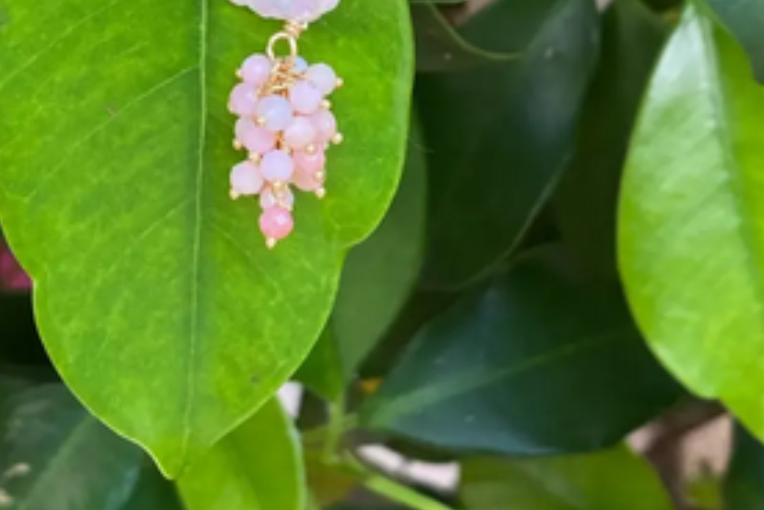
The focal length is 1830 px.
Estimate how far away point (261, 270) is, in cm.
16.6
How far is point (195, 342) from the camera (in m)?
0.165
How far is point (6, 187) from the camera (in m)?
0.155
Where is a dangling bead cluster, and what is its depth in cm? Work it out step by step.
Pixel: (283, 131)
Opposite edges: (272, 245), (289, 29)
Apparent size = sqrt((289 - 272)^2 + (245 - 29)^2) = 217 px
Actual size ≈ 1.9 cm
Distance = focal length * actual size / apparent size = 1830 * 1.9 / 217 = 16.0 cm
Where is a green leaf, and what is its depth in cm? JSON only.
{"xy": [175, 67], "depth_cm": 16.4}
